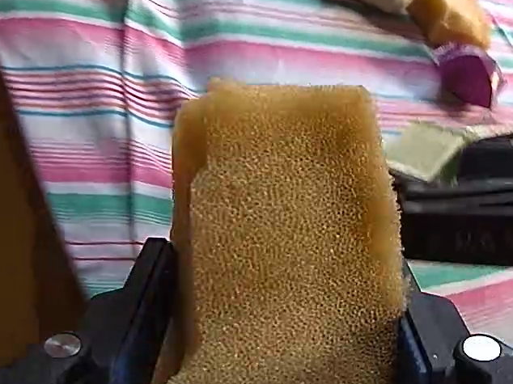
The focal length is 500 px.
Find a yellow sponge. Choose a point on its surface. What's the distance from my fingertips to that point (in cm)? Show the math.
Where the fingertips would meet: at (266, 248), depth: about 13.1 cm
Yellow sponge: at (292, 304), depth: about 9.1 cm
Ahead = object depth - fingertip depth = 9.1 - 13.1 = -4.0 cm
Right of the fingertips: about 0.5 cm
Down from the fingertips: about 0.1 cm
Distance = sqrt(ahead^2 + right^2 + down^2) = sqrt((-4.0)^2 + 0.5^2 + 0.1^2) = 4.0 cm
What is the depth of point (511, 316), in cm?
24.2
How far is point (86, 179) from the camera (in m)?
0.227
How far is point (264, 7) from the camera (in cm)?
36.0
